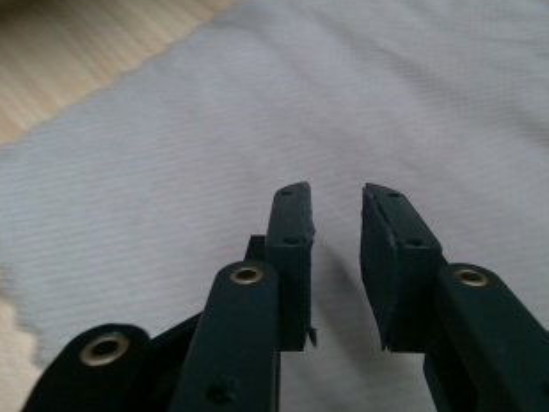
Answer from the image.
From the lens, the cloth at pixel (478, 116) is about 14.5 centimeters away.
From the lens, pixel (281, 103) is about 15.8 centimeters away.
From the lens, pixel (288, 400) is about 10.6 centimeters away.
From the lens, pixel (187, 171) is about 14.7 centimeters away.
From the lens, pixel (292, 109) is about 15.6 centimeters away.
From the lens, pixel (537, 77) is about 15.2 centimeters away.
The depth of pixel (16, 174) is 15.5 centimeters.
